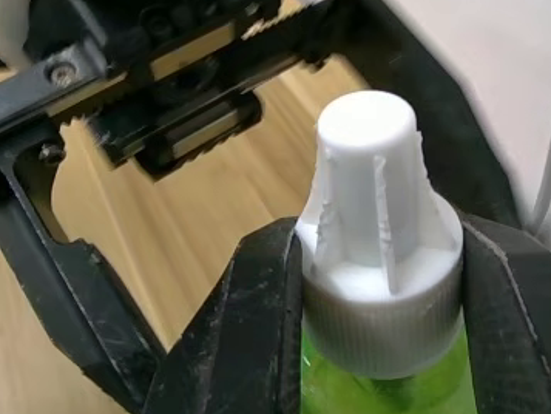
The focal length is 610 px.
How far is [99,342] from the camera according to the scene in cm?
10.8

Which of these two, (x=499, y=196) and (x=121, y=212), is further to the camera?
(x=121, y=212)

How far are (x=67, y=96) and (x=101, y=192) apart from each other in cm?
31.5

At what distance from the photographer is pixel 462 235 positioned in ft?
0.294

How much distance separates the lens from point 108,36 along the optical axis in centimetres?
11.9

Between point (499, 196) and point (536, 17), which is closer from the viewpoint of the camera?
point (499, 196)

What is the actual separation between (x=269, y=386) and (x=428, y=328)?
3.4cm

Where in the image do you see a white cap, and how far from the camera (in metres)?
(386, 314), 0.084 metres

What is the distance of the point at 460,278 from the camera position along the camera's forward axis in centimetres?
8.9

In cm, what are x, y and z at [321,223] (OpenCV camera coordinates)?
(0.7, 0.2, 8.7)

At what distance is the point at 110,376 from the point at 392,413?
48 millimetres

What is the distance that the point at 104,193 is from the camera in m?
0.426

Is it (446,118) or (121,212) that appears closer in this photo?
(446,118)

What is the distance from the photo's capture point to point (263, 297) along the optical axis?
75 mm

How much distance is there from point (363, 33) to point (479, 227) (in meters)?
0.076

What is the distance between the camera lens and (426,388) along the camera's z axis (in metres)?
0.098

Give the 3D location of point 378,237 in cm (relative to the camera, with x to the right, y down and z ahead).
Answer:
(1.4, 0.4, 8.2)

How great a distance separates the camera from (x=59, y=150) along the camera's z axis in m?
0.126
